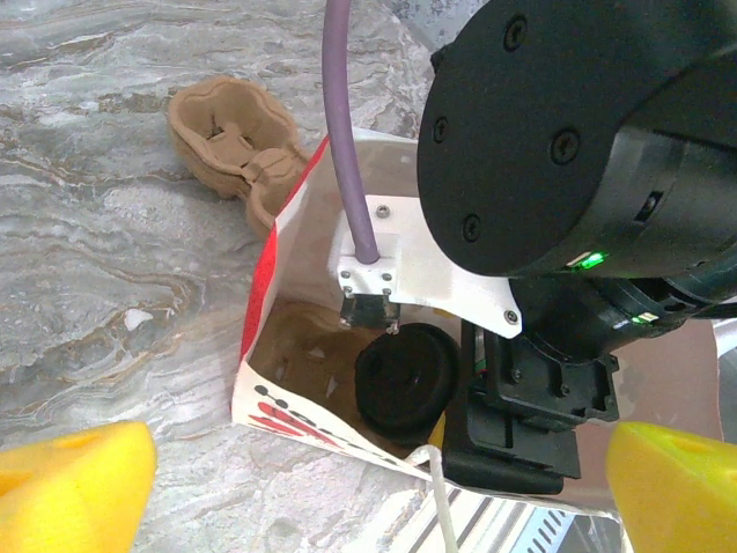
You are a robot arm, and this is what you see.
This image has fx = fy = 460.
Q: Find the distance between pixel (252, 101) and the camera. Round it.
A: 0.45 m.
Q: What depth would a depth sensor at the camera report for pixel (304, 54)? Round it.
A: 0.61 m.
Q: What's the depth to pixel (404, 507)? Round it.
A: 0.40 m.
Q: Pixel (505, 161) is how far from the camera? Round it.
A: 0.09 m.
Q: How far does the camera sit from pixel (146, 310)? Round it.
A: 0.39 m.
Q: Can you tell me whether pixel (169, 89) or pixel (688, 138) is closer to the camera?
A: Pixel (688, 138).
